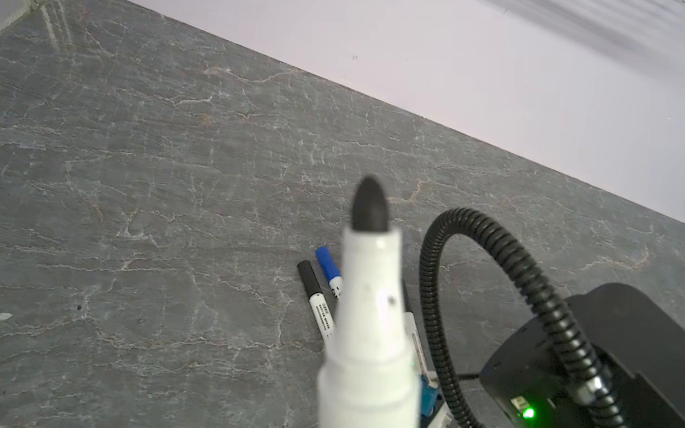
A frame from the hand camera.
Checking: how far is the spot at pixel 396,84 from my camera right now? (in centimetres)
55.4

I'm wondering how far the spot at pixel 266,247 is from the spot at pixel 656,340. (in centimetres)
30.2

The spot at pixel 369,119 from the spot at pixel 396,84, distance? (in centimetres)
7.0

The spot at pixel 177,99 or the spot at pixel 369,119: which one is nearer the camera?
spot at pixel 177,99

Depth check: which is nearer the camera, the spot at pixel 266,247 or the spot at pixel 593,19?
spot at pixel 266,247

